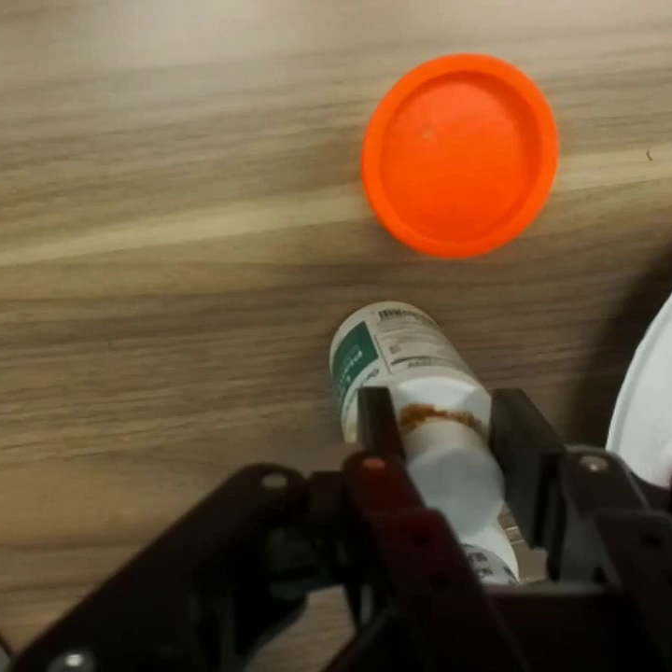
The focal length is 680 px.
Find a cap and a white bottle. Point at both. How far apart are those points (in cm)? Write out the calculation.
Cap: pixel (460, 143), depth ≈ 17.8 cm
White bottle: pixel (394, 353), depth ≈ 19.4 cm
Offset in the image plane ≈ 5.7 cm
Depth offset = 19.4 - 17.8 = 1.6 cm
Distance = √(offset in the image plane² + depth offset²) = √(5.7² + 1.6²) = 5.9 cm
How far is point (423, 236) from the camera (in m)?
0.181
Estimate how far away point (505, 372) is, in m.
0.252
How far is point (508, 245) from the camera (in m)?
0.238
